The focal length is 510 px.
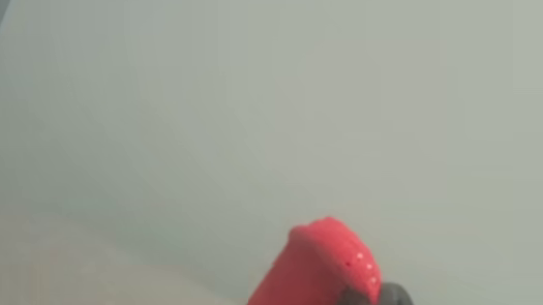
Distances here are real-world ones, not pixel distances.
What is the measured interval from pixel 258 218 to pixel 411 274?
8.26 inches

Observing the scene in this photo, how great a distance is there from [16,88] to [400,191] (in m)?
0.43

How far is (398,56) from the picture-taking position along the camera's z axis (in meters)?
0.56

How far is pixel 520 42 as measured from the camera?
54.8 centimetres

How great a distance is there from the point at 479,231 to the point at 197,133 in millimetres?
362

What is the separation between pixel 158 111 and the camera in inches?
23.54

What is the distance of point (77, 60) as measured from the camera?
0.59 m

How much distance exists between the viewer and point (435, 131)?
0.58 m

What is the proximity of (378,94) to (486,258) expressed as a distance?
0.864 ft

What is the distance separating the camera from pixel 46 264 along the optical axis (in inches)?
13.47

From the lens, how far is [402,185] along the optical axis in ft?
1.98

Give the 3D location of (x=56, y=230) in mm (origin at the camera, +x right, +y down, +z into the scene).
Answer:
(-147, 56, 385)

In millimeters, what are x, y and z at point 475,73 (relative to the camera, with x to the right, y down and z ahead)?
(227, -90, 561)

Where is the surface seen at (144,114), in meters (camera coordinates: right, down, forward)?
(-0.134, -0.038, 0.601)

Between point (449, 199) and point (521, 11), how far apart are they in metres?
0.23

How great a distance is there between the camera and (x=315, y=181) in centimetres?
61.0

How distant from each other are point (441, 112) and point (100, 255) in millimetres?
386

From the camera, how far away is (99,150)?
616 mm
